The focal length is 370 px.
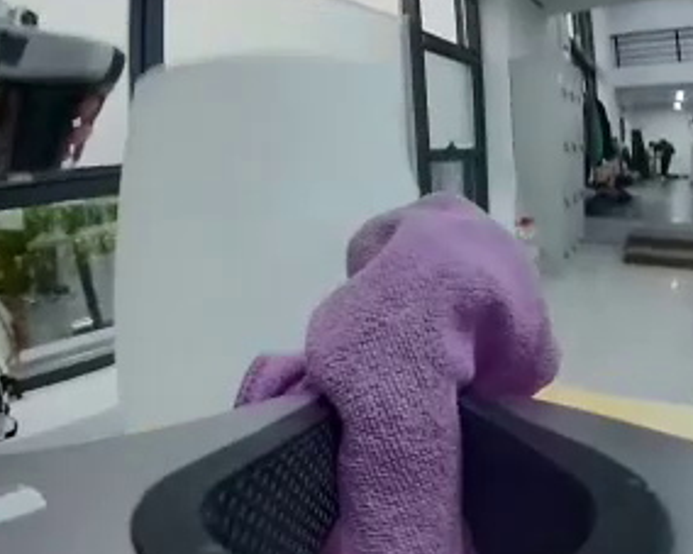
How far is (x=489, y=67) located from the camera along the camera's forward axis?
8.622ft

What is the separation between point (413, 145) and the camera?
2.338 m

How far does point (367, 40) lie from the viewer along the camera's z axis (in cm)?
194.8

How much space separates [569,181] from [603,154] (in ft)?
4.617

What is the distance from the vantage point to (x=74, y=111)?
0.705ft

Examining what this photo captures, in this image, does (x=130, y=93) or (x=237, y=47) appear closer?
(x=130, y=93)

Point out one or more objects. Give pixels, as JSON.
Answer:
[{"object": "shade", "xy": [274, 230]}, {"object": "cloth", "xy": [435, 330]}]

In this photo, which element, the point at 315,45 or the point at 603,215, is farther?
the point at 603,215

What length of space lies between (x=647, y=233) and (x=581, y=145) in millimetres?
1107

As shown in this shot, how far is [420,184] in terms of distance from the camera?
7.877 feet

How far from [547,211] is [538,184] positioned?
0.233 m

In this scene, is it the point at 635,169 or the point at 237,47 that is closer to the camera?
the point at 237,47

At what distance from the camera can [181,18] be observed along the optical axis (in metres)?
1.259

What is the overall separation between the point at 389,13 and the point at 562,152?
167.6 cm

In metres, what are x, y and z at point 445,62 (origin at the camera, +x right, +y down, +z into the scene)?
(0.735, -1.649, 2.458)

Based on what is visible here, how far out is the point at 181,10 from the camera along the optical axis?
1249 millimetres

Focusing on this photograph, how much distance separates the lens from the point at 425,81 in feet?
7.371

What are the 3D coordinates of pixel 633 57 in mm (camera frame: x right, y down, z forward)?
(4704, -3524, 4271)
